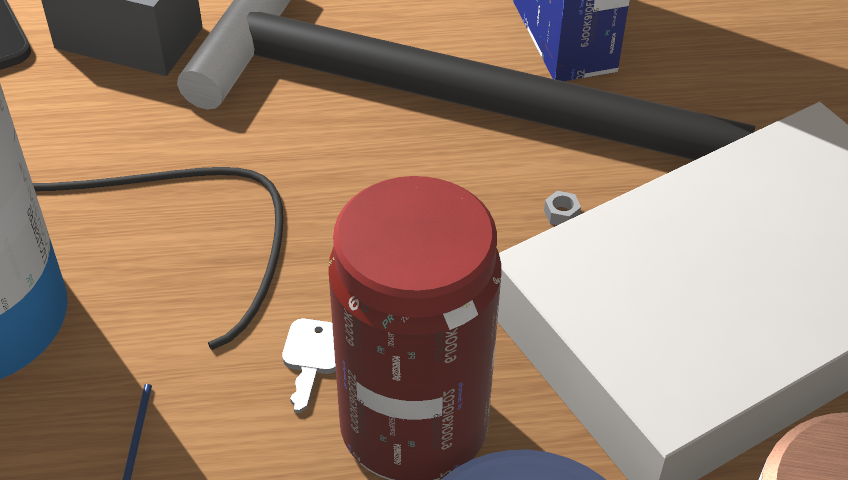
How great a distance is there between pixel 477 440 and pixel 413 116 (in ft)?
0.73

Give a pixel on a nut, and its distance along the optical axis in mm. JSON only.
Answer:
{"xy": [561, 202], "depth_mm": 643}

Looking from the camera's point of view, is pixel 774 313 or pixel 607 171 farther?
pixel 607 171

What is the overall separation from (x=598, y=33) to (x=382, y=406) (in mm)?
289

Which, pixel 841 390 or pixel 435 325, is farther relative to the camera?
pixel 841 390

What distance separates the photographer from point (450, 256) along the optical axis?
45.1 cm

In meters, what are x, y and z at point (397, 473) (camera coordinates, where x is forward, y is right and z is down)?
(0.525, -0.011, 0.098)

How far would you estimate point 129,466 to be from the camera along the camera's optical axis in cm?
53.7

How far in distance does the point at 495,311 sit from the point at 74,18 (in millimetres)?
350

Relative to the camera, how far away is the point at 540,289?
21.93 inches

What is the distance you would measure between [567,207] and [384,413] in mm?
194

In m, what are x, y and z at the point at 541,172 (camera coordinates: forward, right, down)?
(0.662, 0.062, -0.036)

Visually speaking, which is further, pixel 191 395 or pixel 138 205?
pixel 138 205

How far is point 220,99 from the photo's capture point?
0.68 meters

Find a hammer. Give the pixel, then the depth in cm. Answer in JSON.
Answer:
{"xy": [442, 81], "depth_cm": 67.9}

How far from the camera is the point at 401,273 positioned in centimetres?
44.6

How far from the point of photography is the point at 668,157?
2.198ft

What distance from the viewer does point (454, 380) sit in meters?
0.48

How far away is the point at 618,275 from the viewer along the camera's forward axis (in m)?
0.56
